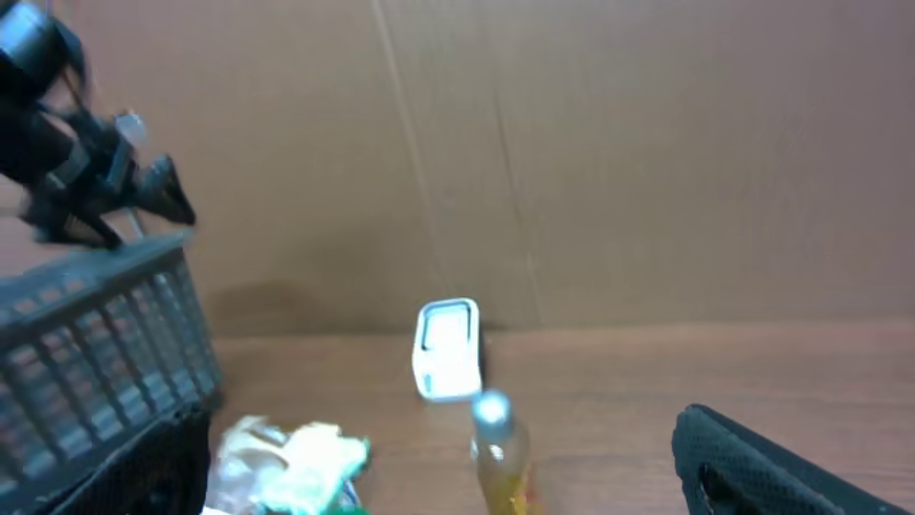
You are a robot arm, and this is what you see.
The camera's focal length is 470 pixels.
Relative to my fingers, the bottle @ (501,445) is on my right.
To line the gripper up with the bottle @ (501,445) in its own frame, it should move 35 mm to the right and 201 mm down.
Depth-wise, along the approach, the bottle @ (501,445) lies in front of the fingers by 184 mm.
